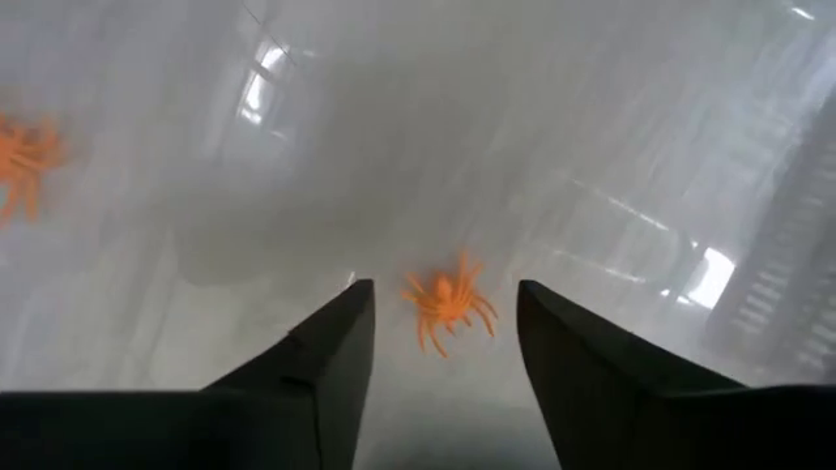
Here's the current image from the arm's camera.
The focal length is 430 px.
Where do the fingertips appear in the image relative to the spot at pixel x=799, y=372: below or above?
In the image, the fingertips are above the spot at pixel x=799, y=372.

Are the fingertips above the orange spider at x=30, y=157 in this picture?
No.

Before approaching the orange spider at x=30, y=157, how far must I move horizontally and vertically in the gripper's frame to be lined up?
Move the gripper 10.8 cm left and 3.6 cm up.

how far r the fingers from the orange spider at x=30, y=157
About 11.5 cm straight-line.

